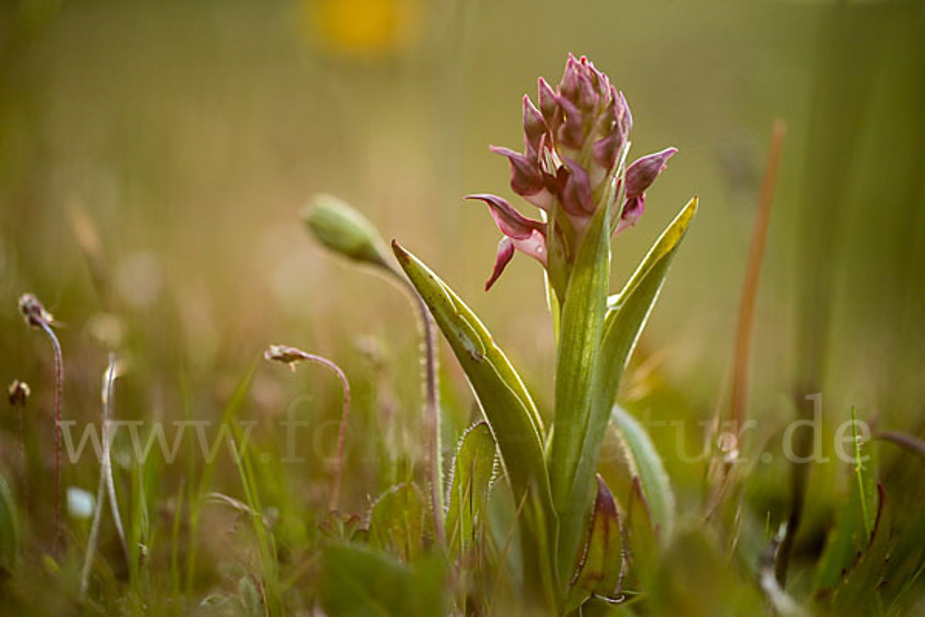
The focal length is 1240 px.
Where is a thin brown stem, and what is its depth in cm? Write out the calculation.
Position in the image: (754, 284)
Endpoints: (733, 432), (779, 121)
Size in the image = sqrt((779 - 733)**2 + (432 - 121)**2) = 314 px
Physical size ~ 7.6 cm
Distance = focal length * physical size / size in the image = 1240 * 7.6 / 314 = 30.0 cm
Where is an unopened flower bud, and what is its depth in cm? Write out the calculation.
Position in the image: (344, 230)
Endpoints: (309, 204), (387, 262)
Size in the image = sqrt((387 - 309)**2 + (262 - 204)**2) = 97 px
Physical size ~ 2.2 cm
Distance = focal length * physical size / size in the image = 1240 * 2.2 / 97 = 28.1 cm
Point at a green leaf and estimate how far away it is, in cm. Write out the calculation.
Position in the image: (615, 358)
Endpoints: (560, 543), (696, 198)
Size in the image = sqrt((696 - 560)**2 + (543 - 198)**2) = 371 px
Physical size ~ 6.6 cm
Distance = focal length * physical size / size in the image = 1240 * 6.6 / 371 = 22.1 cm
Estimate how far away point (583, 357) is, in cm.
21.6
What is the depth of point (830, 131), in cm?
29.4
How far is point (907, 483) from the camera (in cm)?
24.9
